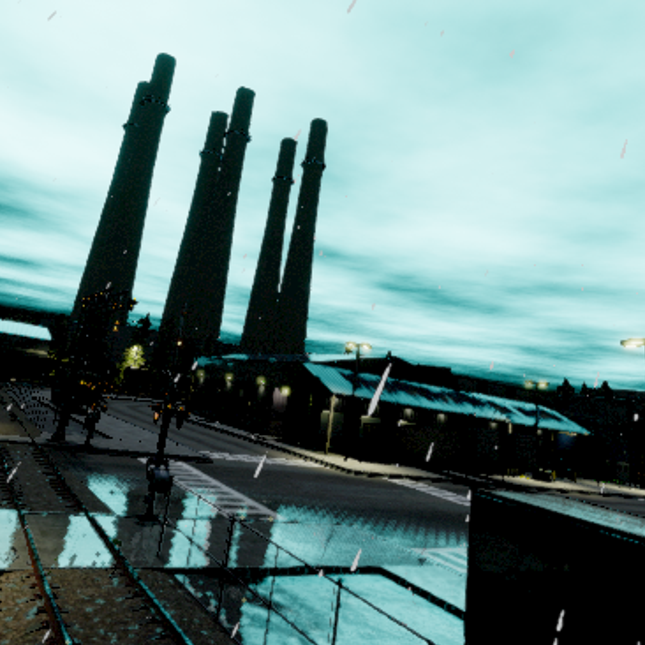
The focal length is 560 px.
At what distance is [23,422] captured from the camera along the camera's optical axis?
1617 inches

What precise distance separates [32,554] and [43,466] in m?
13.9

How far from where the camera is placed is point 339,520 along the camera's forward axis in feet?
88.7

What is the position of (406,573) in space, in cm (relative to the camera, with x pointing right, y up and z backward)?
(252, -767, -1936)

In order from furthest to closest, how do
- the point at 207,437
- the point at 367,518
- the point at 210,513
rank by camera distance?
1. the point at 207,437
2. the point at 367,518
3. the point at 210,513

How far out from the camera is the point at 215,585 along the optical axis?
15.8 metres

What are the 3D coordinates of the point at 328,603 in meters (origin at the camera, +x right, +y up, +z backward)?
(0.08, -7.50, -16.88)

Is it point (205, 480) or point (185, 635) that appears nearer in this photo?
point (185, 635)

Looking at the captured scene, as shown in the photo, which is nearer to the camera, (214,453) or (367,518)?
(367,518)

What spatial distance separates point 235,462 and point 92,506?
19.5 m

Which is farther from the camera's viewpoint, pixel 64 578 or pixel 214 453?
pixel 214 453

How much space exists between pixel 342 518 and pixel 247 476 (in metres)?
9.33

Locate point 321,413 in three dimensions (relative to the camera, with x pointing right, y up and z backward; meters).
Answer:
(-0.34, -8.82, -59.56)

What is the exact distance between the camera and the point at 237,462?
40597 mm

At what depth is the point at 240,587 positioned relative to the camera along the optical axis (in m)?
16.8

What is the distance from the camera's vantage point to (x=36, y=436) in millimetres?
35161

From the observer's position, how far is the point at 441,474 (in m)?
52.4

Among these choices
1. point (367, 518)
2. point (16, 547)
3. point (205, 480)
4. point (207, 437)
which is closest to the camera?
point (16, 547)

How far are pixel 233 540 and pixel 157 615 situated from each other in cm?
716

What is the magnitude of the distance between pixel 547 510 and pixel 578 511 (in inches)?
36.4

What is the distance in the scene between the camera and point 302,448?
55819mm

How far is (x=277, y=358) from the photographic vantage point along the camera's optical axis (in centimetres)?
6750

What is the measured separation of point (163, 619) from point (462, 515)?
24900 mm
